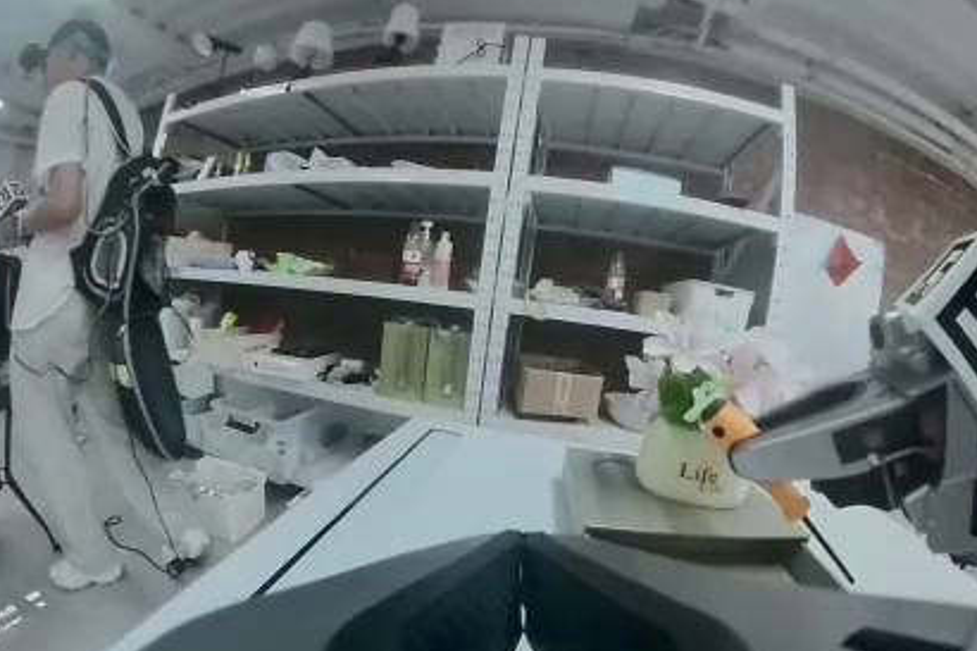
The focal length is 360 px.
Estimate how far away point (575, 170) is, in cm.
167.7
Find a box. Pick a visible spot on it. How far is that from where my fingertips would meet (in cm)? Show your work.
Where the fingertips would meet: at (536, 527), depth ≈ 11.0 cm
Box: at (549, 385), depth ≈ 121.8 cm
Ahead = object depth - fingertip depth = 121.8 - 11.0 = 110.8 cm
Right of the fingertips ≈ 12.0 cm
Down from the fingertips ≈ 2.5 cm
Distance = √(ahead² + right² + down²) = √(110.8² + 12.0² + 2.5²) = 111.5 cm
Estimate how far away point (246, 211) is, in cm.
183.5
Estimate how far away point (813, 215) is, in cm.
157.9
